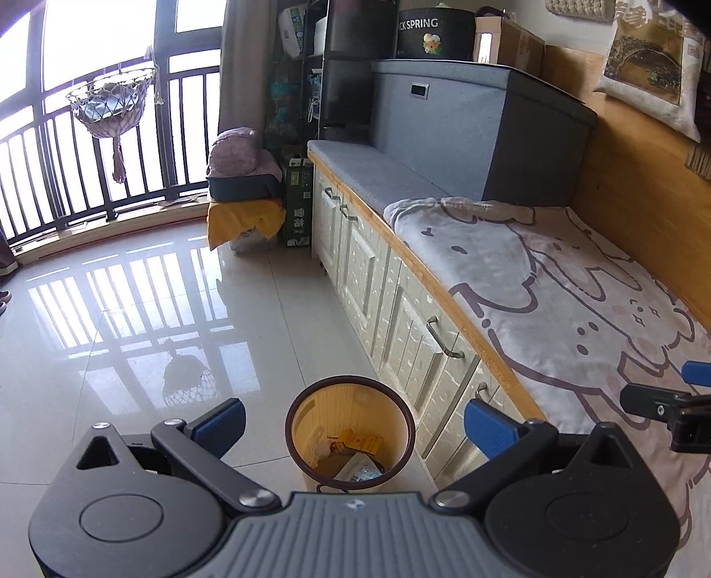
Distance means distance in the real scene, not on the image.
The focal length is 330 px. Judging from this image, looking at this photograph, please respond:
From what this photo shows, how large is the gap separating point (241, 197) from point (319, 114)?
47.2cm

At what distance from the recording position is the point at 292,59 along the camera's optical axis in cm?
123.3

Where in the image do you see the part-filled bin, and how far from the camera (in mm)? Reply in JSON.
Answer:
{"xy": [351, 440], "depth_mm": 746}

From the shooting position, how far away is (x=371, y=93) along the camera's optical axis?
1.068 m

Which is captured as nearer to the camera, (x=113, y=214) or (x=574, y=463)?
(x=574, y=463)

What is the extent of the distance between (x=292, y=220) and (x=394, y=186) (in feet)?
2.532

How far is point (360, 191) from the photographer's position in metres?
0.757

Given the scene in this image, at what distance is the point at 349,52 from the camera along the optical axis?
93.4 centimetres

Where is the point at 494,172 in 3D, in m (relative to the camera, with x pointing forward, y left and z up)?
(0.638, -0.313, 0.341)

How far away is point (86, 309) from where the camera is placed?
1.127 m

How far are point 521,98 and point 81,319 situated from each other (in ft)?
5.560

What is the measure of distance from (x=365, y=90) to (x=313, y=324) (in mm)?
937

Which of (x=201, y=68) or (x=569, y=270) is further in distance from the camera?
(x=201, y=68)

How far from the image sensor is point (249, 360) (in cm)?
102.7

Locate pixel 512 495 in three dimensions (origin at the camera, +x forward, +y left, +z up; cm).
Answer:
(5.7, -3.3, -3.6)

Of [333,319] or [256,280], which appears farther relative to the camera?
[256,280]

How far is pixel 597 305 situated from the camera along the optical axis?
474mm

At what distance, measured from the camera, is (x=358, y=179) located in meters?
0.794
